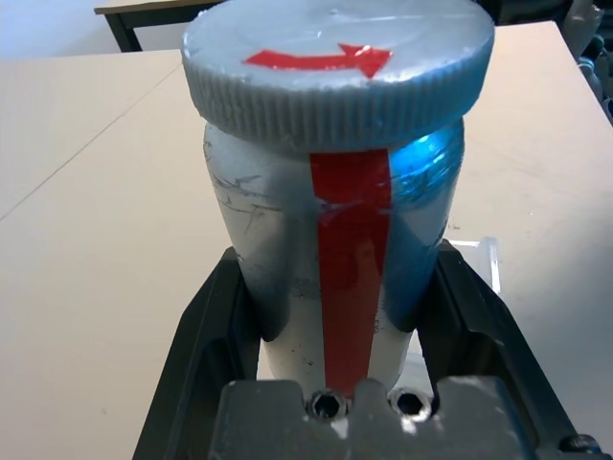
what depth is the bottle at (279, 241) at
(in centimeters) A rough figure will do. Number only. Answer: 8
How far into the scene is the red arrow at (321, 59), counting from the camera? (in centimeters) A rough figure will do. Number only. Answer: 6
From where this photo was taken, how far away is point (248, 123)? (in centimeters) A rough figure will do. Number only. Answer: 6
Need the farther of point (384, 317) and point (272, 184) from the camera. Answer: point (384, 317)
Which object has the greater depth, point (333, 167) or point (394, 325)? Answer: point (394, 325)
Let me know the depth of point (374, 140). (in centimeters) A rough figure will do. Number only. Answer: 6
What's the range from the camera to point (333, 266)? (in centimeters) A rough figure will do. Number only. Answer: 8
